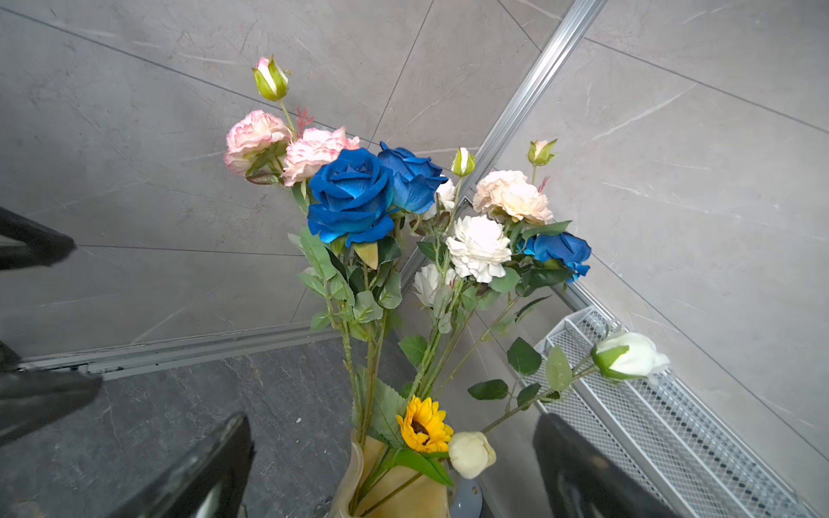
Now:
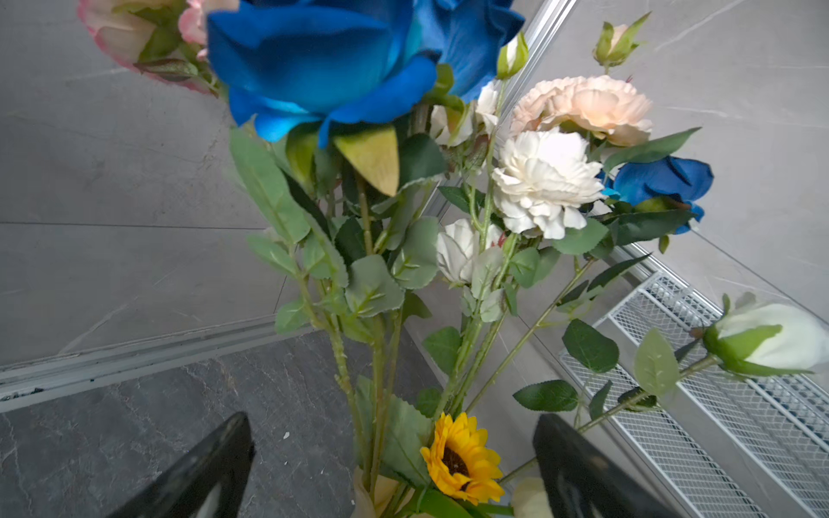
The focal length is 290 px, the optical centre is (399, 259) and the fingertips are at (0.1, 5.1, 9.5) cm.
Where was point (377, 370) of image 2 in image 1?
[370, 360]
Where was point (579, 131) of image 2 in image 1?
[504, 215]
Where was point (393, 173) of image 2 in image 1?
[376, 260]
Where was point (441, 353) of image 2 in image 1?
[411, 351]
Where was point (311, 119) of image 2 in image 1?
[343, 233]
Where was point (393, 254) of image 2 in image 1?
[380, 289]
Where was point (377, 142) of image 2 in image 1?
[369, 248]
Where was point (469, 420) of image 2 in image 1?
[433, 403]
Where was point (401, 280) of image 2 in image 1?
[383, 303]
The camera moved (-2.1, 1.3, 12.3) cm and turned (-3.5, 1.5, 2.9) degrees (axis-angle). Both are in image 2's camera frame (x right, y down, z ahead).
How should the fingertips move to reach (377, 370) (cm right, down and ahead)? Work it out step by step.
Same point in image 1: (370, 360)
Lens distortion: small, but non-square pixels can throw off triangulation
Depth ≈ 20.0 cm
Right of the camera ≈ -1.5 cm
Down from the camera ≈ 7.2 cm
From the fingertips = (right, down, depth) − fingertips = (-1.5, 7.2, 20.0) − (0.1, 5.1, 9.5) = (-1.6, 2.1, 10.5) cm
Between the fingers? no
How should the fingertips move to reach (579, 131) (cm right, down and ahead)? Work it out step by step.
Same point in image 1: (504, 215)
Lens distortion: small
With the camera's turn undone = (504, 215) rotated by (3.5, -1.5, -2.9) degrees = (494, 192)
Parallax in x = 494 − 579 = -85 px
Pixels from centre = 494 − 399 = 95 px
Depth = (focal length × move right − pixels from centre × move ahead) / parallax = (290 × (-2.1) − 95 × 12.3) / (-85) = (-609 − 1168.5) / (-85) = -1777.5 / (-85) = 20.9 cm
Right of the camera ≈ 13.1 cm
Down from the camera ≈ -8.7 cm
From the fingertips = (right, down, depth) − fingertips = (13.1, -8.7, 20.9) − (0.1, 5.1, 9.5) = (13.0, -13.8, 11.4) cm
Between the fingers? no
